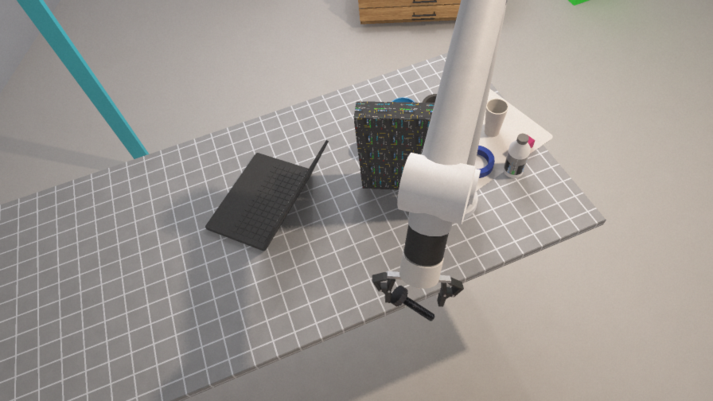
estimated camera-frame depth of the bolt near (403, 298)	2.9 feet.
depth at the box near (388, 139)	4.1 feet.
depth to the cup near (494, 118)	4.7 feet.
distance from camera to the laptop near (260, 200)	4.7 feet.
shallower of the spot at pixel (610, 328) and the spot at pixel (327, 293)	The spot at pixel (327, 293).
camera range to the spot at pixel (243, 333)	4.0 feet.
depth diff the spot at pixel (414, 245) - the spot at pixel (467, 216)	-1.8 feet.
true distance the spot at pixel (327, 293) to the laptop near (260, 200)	1.2 feet.
